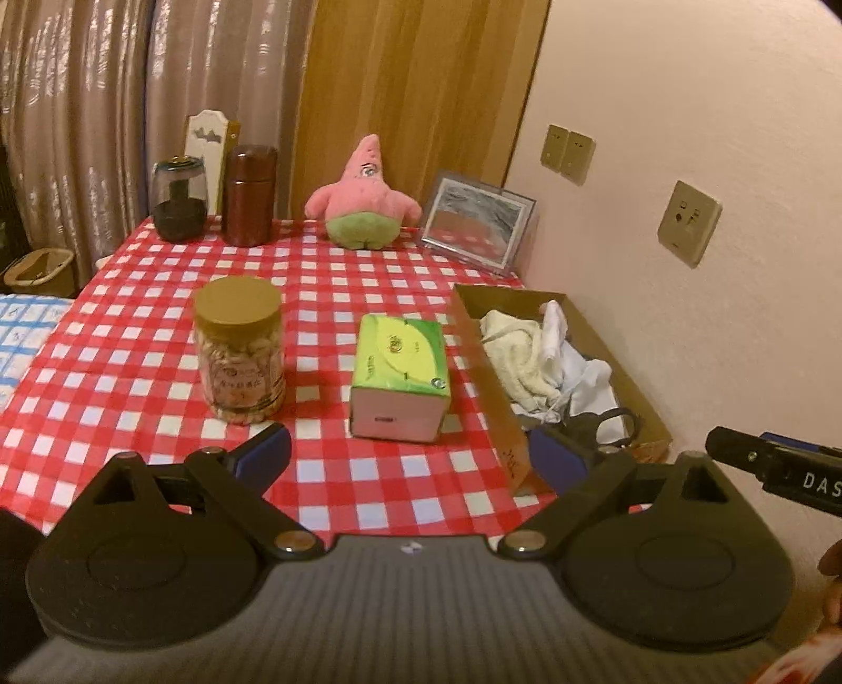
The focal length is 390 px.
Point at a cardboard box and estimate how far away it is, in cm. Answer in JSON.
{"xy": [401, 381], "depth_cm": 37.7}
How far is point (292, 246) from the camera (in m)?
0.76
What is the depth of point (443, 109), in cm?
76.9
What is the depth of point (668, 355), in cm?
43.1
